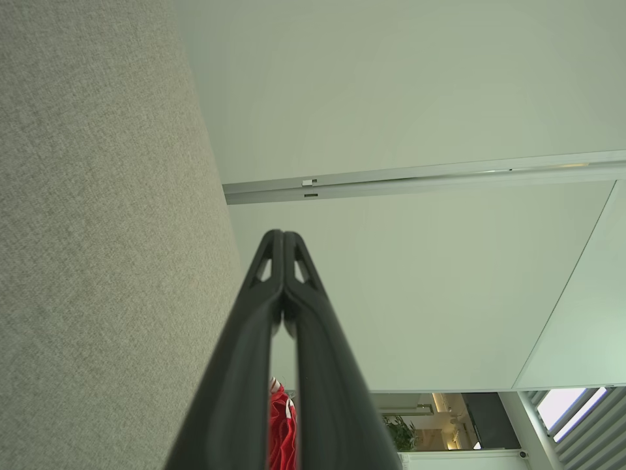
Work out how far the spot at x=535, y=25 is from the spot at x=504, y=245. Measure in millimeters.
468 mm.
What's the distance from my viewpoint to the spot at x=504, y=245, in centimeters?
82 cm.
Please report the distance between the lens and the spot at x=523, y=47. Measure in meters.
0.58 m.
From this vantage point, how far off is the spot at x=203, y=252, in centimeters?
31 cm.
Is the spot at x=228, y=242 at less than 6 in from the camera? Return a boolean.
False
